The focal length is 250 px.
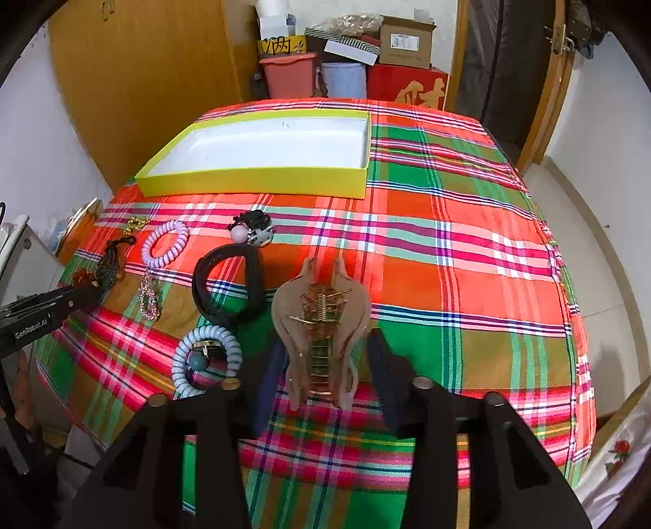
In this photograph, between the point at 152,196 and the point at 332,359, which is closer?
the point at 332,359

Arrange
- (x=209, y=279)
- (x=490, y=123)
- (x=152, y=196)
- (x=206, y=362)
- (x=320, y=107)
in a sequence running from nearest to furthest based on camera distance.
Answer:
(x=206, y=362) < (x=209, y=279) < (x=152, y=196) < (x=320, y=107) < (x=490, y=123)

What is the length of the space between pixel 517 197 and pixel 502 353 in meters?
0.198

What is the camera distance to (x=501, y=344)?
0.456 ft

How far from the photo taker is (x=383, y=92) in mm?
911

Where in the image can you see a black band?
(228,285)

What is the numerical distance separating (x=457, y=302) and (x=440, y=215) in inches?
3.44

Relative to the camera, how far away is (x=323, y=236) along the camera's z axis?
0.198m

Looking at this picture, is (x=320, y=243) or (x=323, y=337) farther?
(x=320, y=243)

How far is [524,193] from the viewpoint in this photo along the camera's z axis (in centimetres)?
22.7

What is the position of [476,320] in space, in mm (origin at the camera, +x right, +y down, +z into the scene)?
(107, 34, 151)

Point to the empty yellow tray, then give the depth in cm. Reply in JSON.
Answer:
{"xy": [260, 179], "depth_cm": 21.9}

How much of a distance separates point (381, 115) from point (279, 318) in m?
0.377

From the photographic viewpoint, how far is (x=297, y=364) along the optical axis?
4.28 inches

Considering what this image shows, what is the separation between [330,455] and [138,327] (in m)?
0.173

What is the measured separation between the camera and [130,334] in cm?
15.6

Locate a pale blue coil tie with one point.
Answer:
[206,359]

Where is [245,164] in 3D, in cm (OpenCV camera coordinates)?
(-9.4, -13.0, 26.8)

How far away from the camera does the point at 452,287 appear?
16.7cm

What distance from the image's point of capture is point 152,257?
192 millimetres
